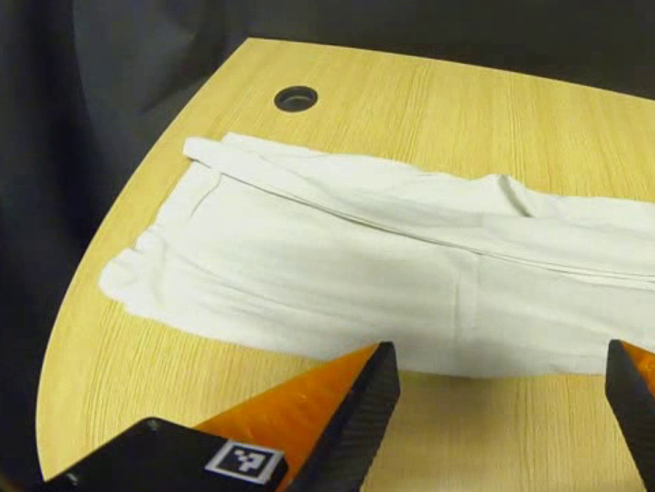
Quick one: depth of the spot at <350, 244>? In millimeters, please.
about 401 millimeters
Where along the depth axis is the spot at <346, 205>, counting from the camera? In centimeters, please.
about 42.4 centimeters
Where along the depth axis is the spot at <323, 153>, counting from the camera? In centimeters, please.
about 47.2 centimeters
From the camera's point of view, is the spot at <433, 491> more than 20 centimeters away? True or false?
true
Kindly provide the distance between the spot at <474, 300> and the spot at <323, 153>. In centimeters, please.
about 24.2 centimeters
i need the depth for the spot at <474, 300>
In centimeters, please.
about 35.3 centimeters
